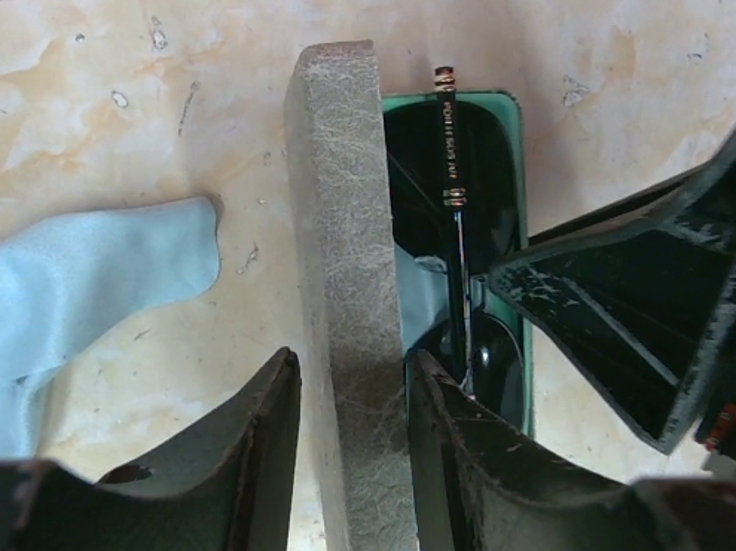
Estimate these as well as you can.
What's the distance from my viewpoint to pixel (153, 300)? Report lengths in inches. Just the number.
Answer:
7.8
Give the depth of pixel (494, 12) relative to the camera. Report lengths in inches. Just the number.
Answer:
8.7
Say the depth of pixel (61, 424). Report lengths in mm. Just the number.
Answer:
197
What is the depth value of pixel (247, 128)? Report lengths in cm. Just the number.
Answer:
20.3
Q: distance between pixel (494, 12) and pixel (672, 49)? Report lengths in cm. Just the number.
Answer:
7.8
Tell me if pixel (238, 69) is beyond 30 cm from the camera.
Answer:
nope
